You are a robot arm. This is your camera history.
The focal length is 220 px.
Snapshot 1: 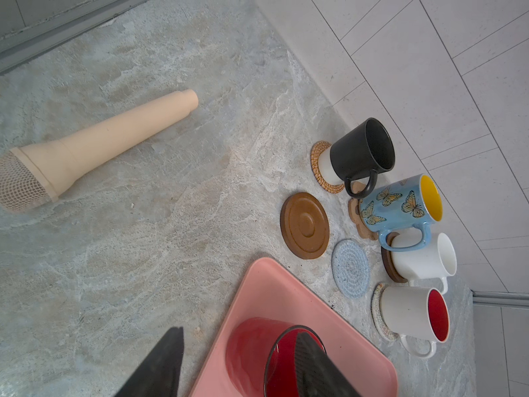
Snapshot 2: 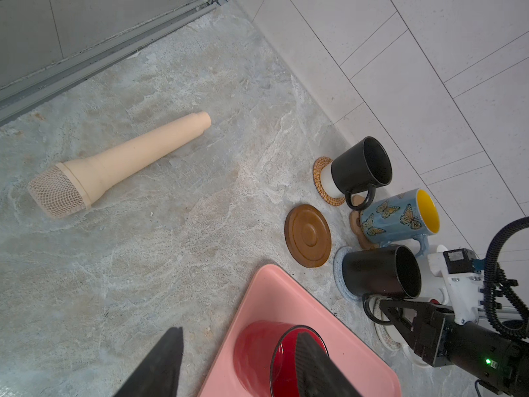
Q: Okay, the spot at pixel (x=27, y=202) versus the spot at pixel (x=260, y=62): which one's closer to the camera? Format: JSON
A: {"result": "spot at pixel (x=27, y=202)"}
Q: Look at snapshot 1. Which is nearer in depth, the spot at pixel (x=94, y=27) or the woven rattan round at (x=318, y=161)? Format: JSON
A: {"result": "spot at pixel (x=94, y=27)"}
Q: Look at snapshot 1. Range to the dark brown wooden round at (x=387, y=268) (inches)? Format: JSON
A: {"result_in": 20.6}
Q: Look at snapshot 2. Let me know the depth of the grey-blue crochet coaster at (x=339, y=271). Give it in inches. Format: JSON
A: {"result_in": 17.6}
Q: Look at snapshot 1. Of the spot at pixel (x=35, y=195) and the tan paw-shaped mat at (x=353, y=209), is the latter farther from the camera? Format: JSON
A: {"result": true}
